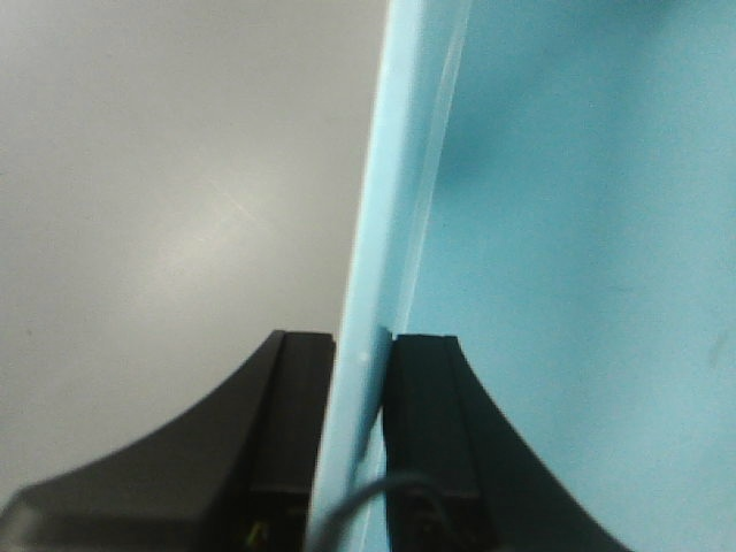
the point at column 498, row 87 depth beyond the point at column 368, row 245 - 2.2 inches.
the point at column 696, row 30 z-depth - 7.1 inches.
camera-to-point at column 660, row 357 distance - 8.0 inches.
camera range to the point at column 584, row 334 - 8.2 inches.
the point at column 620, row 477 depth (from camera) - 8.4 inches.
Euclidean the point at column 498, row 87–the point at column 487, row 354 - 4.0 inches.
